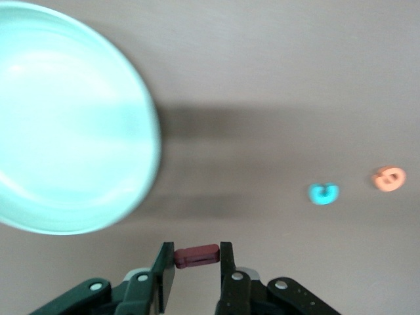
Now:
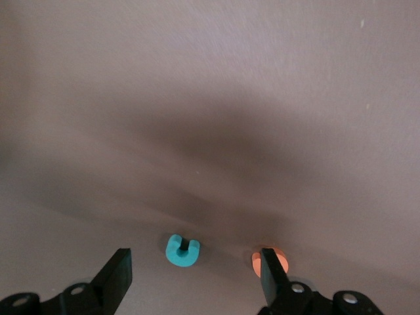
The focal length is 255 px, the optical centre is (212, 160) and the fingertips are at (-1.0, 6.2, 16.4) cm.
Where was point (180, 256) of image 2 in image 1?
[324, 196]
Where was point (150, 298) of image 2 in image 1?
[306, 243]
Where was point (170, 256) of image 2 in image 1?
[316, 200]
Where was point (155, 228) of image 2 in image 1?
[296, 185]
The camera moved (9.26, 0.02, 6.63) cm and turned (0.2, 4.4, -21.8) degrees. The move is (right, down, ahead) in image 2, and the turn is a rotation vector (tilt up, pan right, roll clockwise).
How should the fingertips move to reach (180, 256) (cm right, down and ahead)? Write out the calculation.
Match in image 1: (324, 196)
Lens distortion: small
With the camera's turn undone = (324, 196) rotated by (-0.2, -4.4, 21.8) degrees = (281, 230)
Shift in x = 281 - 180 = 101 px
Pixels from centre = 281 - 212 = 69 px
Depth = (focal length * move right - pixels from centre * move ahead) / shift = (255 * 9.26 - 69 * 6.63) / 101 = (2361.3 - 457.47) / 101 = 1903.83 / 101 = 18.8 cm
Right of the camera = (x - centre x) * depth / focal length = (180 - 212) * 18.8 / 255 = -2.4 cm
Down from the camera = (y - centre y) * depth / focal length = (256 - 160) * 18.8 / 255 = 7.1 cm
Offset = (right, down, depth) - fingertips = (-2.4, 7.1, 18.8) - (-1.0, 6.2, 16.4) = (-1.4, 0.9, 2.4) cm
If I closed now, would that point be between the fingertips? no
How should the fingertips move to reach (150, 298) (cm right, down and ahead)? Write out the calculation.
Match in image 1: (306, 243)
Lens distortion: small
With the camera's turn undone = (306, 243) rotated by (-0.2, -4.4, 21.8) degrees = (248, 267)
Shift in x = 248 - 150 = 98 px
Pixels from centre = 248 - 212 = 36 px
Depth = (focal length * move right - pixels from centre * move ahead) / shift = (255 * 9.26 - 36 * 6.63) / 98 = (2361.3 - 238.68) / 98 = 2122.62 / 98 = 21.7 cm
Right of the camera ~ -5.3 cm
Down from the camera ~ 12.0 cm
Offset = (right, down, depth) - fingertips = (-5.3, 12.0, 21.7) - (-1.0, 6.2, 16.4) = (-4.3, 5.8, 5.3) cm
If I closed now, would that point be between the fingertips? no
